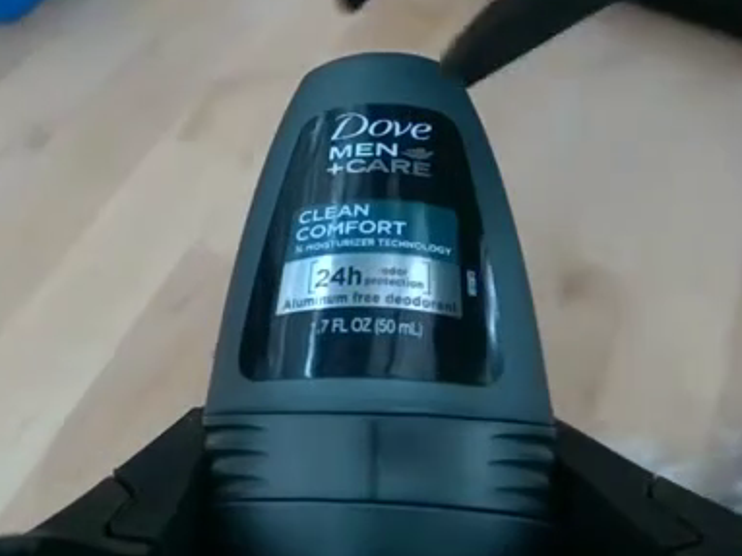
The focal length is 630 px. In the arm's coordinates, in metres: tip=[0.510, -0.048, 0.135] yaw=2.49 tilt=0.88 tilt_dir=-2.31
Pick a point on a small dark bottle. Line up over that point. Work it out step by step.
Small dark bottle: at (369, 247)
Spot straight below the gripper: (363, 420)
Gap right in the image: about -0.005 m
Gap up in the image: about 0.010 m
Image right, in the arm's axes = (cos(yaw), sin(yaw)) = (cos(2.49), sin(2.49)) = (-0.795, 0.606)
Image up, in the arm's axes = (-sin(yaw), cos(yaw)) = (-0.606, -0.795)
Move = gap right * image right + gap up * image up = -0.005 * (-0.795, 0.606) + 0.010 * (-0.606, -0.795) = (-0.002, -0.011) m
Target = tip + move = (0.510, -0.048) + (-0.002, -0.011) = (0.508, -0.059) m
Distance to move = sqrt((-0.002)^2 + (-0.011)^2) = 0.011 m
Lined up before moving (within 0.02 m)? 0.011 < 0.02, so yes
